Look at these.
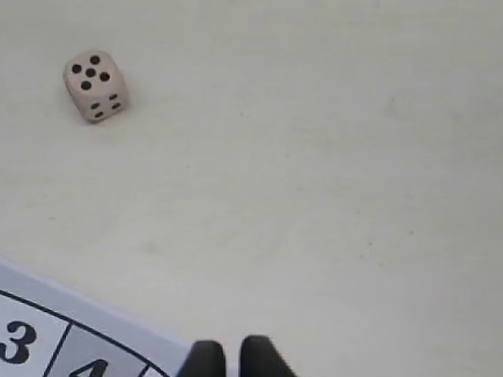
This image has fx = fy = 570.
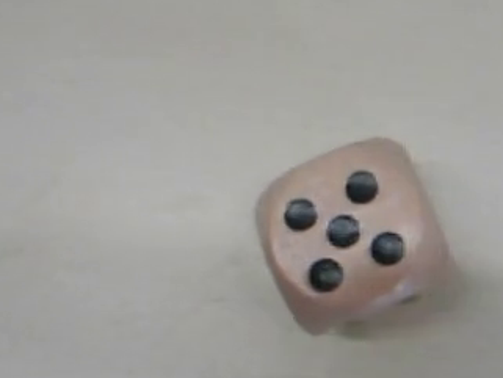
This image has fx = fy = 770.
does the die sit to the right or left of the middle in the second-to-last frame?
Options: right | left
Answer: left
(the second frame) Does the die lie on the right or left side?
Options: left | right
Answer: right
